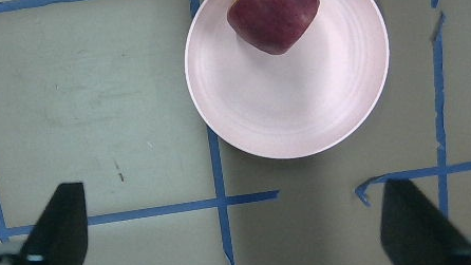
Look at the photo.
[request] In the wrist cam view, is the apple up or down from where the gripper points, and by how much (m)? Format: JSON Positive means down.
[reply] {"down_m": -0.040}
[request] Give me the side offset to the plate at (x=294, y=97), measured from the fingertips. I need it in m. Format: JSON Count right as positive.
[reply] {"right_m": 0.078}
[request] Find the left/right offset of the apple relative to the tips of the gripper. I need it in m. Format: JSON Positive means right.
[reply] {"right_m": 0.047}
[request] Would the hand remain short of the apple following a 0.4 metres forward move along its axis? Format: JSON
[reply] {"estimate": false}
